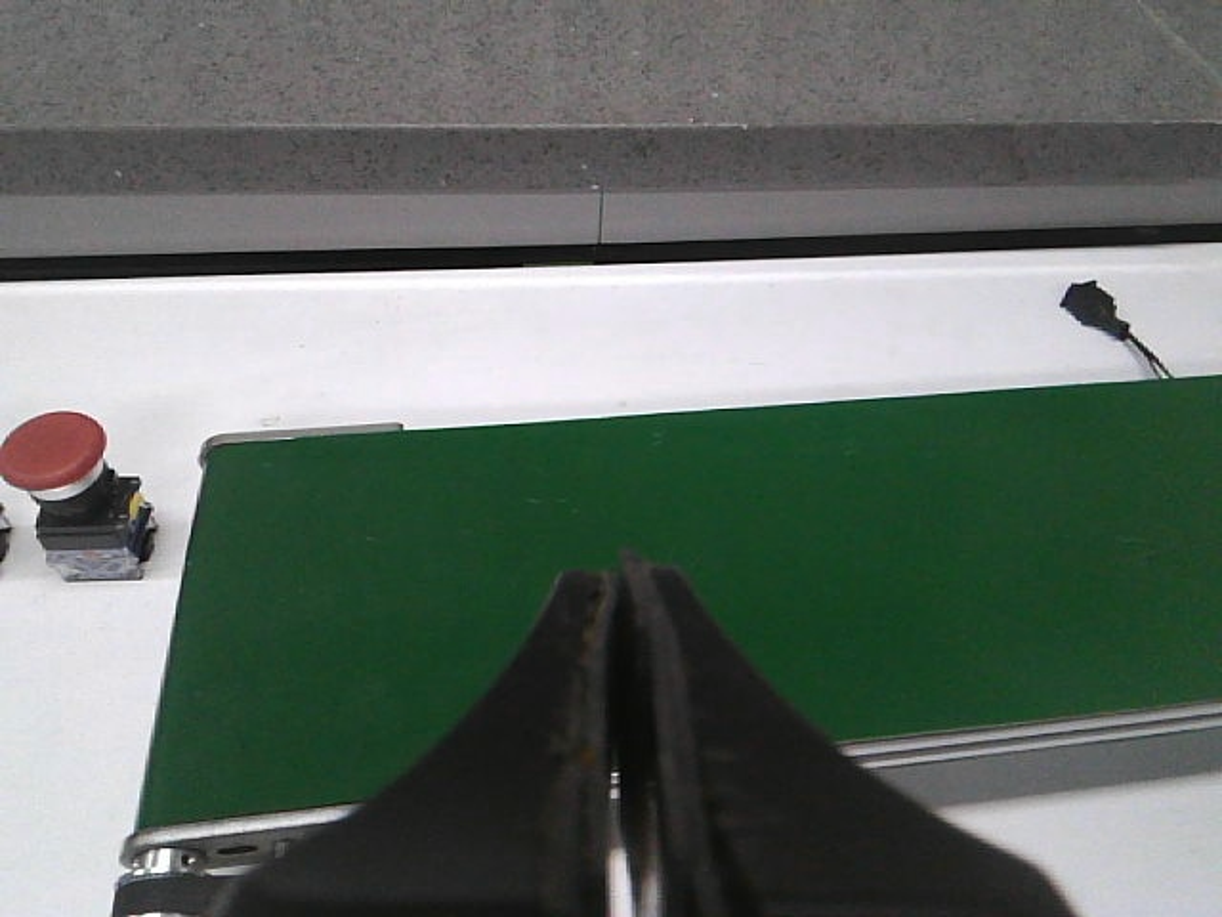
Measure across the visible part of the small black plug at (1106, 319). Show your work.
Real size ~ 4.3 cm
Edges: (1070, 287), (1127, 337)
Apparent size = sqrt((1127 - 1070)**2 + (337 - 287)**2) = 76 px
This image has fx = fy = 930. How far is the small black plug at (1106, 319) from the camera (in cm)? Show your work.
Depth = focal length * real size / apparent size = 930 * 4.3 / 76 = 52.6 cm
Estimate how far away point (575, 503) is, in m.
0.367
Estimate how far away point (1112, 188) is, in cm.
58.8
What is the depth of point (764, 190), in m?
0.553
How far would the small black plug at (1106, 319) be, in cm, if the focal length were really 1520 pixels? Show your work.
Depth = focal length * real size / apparent size = 1520 * 4.3 / 76 = 86.0 cm
